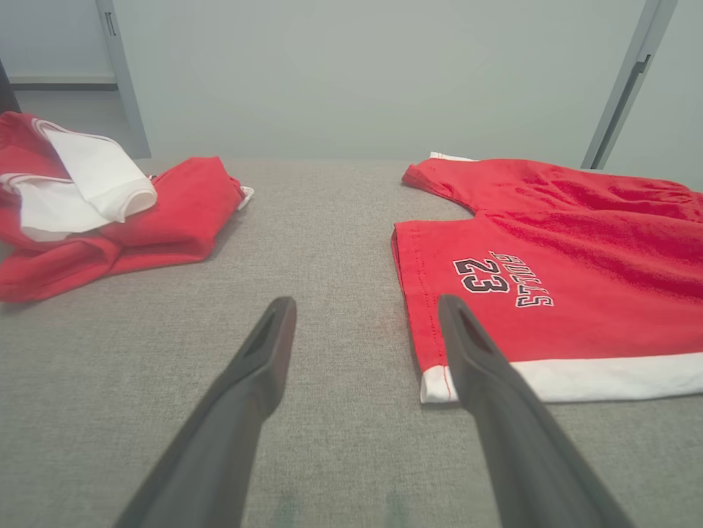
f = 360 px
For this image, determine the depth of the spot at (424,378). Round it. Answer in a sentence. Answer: In this image, the depth of the spot at (424,378) is roughly 0.19 m.
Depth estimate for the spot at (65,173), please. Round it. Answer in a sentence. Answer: The depth at the spot at (65,173) is 0.27 m.
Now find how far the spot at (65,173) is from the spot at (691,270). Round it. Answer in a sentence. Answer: The 3D distance between the spot at (691,270) and the spot at (65,173) comes to 0.47 m.
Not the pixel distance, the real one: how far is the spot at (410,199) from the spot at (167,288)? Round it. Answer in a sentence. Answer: distance from the spot at (410,199) to the spot at (167,288) is roughly 0.22 m
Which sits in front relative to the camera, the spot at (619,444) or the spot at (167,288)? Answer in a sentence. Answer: Comparing the spot at (619,444) and the spot at (167,288), the smaller distance from the camera belongs to the spot at (619,444).
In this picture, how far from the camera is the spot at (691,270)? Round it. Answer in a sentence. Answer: The distance from the camera to the spot at (691,270) is 0.25 m.
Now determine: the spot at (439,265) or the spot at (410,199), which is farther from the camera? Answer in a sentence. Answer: When the spot at (439,265) and the spot at (410,199) are compared by camera distance, the farther is the spot at (410,199).
